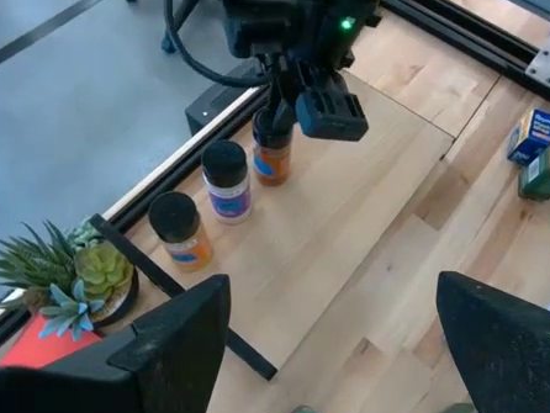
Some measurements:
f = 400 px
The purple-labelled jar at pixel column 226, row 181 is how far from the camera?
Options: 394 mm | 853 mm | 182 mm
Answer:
394 mm
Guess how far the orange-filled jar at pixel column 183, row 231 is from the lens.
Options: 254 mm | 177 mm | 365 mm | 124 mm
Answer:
365 mm
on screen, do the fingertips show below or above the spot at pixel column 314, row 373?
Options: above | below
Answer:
above
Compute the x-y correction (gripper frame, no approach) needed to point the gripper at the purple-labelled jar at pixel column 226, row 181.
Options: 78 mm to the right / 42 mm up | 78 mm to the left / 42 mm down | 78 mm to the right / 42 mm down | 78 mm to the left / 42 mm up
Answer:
78 mm to the left / 42 mm down
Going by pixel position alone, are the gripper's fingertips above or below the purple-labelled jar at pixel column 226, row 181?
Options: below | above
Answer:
below
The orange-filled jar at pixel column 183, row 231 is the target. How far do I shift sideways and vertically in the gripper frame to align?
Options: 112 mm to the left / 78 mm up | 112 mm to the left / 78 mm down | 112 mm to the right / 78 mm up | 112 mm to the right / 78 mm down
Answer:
112 mm to the left / 78 mm down
